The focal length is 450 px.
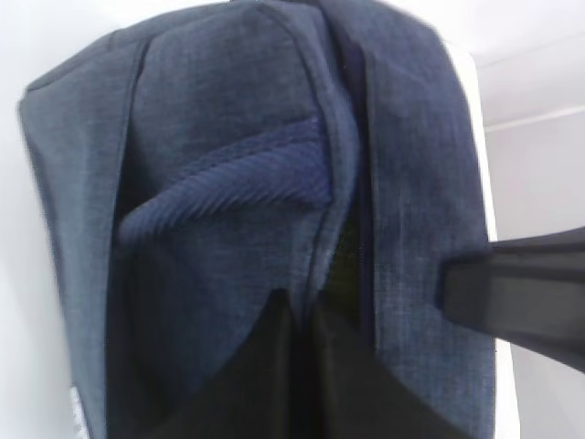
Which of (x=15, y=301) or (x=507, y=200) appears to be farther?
(x=507, y=200)

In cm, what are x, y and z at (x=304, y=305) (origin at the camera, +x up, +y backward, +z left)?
(-2.4, -11.0, -0.3)

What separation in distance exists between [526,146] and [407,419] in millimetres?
1217

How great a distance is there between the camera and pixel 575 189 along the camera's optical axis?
1.05m

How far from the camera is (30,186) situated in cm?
26.3

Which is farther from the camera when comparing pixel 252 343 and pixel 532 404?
pixel 532 404

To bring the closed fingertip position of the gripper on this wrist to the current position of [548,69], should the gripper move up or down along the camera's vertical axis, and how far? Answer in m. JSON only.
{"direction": "up", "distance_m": 0.290}

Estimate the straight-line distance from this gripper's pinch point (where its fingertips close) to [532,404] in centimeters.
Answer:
101.2

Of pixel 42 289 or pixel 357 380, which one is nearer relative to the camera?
pixel 357 380

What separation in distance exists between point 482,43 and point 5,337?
0.77 metres

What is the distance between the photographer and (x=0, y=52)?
0.26m

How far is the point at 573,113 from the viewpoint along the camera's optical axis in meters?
1.06

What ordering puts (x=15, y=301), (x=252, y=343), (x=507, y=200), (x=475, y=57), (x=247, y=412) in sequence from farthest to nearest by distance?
(x=507, y=200) → (x=475, y=57) → (x=15, y=301) → (x=252, y=343) → (x=247, y=412)

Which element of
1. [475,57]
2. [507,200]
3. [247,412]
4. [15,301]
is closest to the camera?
[247,412]

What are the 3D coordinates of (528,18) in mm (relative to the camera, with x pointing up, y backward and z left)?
(279, -680, -355)

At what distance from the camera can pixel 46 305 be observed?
0.26 metres

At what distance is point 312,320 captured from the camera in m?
0.10

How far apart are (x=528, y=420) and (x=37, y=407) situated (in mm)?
977

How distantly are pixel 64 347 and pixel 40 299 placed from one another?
0.103 ft

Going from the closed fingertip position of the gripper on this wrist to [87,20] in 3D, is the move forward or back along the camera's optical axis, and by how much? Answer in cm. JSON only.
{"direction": "forward", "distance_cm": 18.1}

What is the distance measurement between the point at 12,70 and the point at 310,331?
0.26 meters

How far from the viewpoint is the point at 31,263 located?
25.9 centimetres

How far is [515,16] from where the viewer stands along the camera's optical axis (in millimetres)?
672

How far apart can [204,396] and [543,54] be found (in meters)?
0.91

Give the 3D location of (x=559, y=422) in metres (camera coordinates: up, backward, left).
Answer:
(-0.426, -0.888, -0.526)

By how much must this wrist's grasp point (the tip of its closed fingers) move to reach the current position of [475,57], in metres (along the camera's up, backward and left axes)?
(0.292, -0.678, -0.321)

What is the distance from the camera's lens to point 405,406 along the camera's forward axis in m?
0.07
